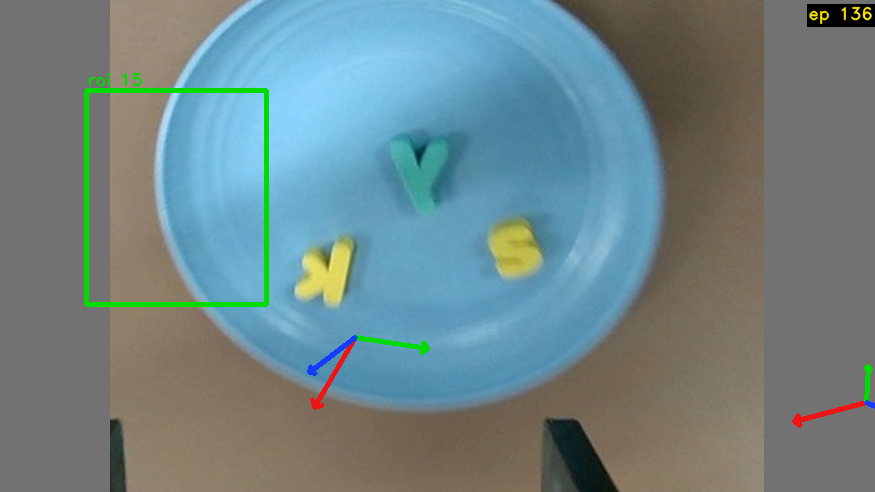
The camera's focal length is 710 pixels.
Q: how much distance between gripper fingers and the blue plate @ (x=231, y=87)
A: The distance separating the blue plate @ (x=231, y=87) from the fingertips is 15.8 centimetres.
